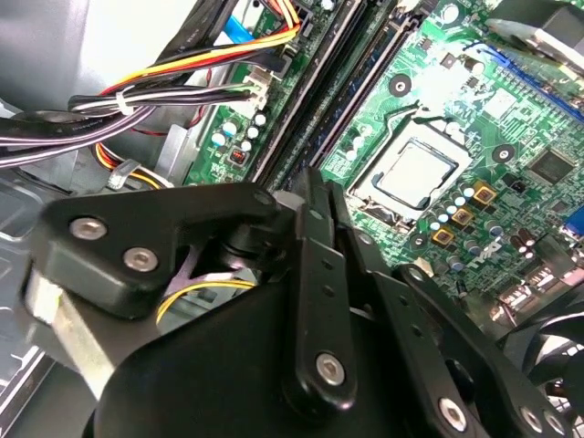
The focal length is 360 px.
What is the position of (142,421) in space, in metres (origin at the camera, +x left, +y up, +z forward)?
(0.021, -0.029, 0.050)

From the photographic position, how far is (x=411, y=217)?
231 millimetres

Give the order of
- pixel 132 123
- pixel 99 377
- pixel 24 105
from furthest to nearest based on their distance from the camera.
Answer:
pixel 24 105, pixel 132 123, pixel 99 377

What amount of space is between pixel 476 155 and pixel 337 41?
107 millimetres

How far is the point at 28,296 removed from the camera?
7.9 centimetres

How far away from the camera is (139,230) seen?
8.0 centimetres

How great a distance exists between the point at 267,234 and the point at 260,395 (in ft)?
0.183

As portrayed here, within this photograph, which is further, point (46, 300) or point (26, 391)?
point (26, 391)

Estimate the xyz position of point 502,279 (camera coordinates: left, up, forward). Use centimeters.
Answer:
(-15.4, -4.6, 26.0)

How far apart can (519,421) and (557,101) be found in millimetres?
179

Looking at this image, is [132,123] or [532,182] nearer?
[132,123]

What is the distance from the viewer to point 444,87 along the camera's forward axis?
19.1 centimetres

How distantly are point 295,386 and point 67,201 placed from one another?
61 mm

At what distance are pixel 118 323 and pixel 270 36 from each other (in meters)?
0.127

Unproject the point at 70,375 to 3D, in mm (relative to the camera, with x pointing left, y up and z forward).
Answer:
(131, -95, 213)

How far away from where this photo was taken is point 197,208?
0.097 meters

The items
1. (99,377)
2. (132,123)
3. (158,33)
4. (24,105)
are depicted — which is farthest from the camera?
(24,105)

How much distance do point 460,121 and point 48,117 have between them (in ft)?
0.660

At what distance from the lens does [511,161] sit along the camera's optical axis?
0.211 meters

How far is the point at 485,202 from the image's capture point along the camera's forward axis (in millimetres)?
218

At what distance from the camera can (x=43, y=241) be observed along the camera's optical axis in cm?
7.0

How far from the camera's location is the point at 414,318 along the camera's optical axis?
91 mm

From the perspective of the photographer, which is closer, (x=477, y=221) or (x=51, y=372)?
(x=51, y=372)
